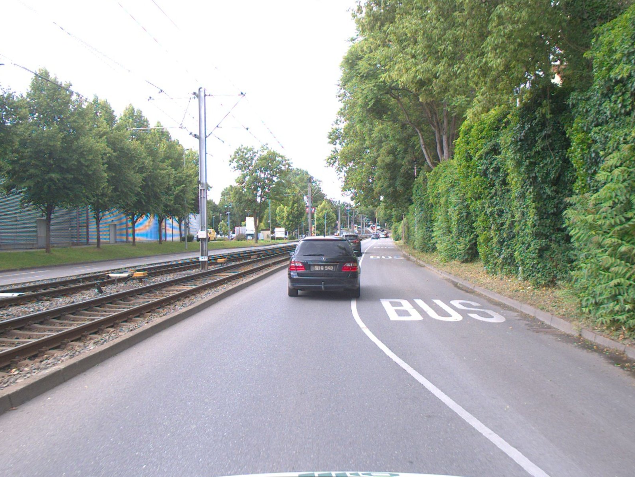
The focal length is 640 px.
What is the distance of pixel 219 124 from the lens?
27.5 m

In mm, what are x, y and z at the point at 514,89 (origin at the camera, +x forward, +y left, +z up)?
(14751, -4536, 3272)

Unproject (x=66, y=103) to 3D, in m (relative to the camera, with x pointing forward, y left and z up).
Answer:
(44.88, 17.64, 9.05)

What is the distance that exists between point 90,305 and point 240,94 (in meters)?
16.1

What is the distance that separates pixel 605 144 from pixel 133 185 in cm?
5153

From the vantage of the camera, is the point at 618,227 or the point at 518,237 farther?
the point at 518,237

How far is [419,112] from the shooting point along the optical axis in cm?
3856

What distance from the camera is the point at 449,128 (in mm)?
38488

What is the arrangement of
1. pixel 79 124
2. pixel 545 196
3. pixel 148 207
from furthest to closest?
1. pixel 148 207
2. pixel 79 124
3. pixel 545 196

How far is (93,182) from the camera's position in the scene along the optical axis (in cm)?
4643

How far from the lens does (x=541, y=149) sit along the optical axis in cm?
1506

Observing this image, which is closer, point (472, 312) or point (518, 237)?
point (472, 312)

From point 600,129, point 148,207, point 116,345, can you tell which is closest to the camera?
point 116,345

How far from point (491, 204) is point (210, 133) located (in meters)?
13.3

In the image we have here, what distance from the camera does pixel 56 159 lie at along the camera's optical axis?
4481 cm

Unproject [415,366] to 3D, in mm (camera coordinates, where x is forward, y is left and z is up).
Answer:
(7477, -1140, -1420)

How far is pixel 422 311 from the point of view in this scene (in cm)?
1309

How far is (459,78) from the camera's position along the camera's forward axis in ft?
36.2

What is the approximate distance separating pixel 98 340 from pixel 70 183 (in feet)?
131

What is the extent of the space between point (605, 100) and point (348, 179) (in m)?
52.0

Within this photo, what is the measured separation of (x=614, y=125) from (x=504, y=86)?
593cm

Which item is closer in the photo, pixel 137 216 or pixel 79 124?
pixel 79 124

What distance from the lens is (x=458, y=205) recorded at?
27.5m
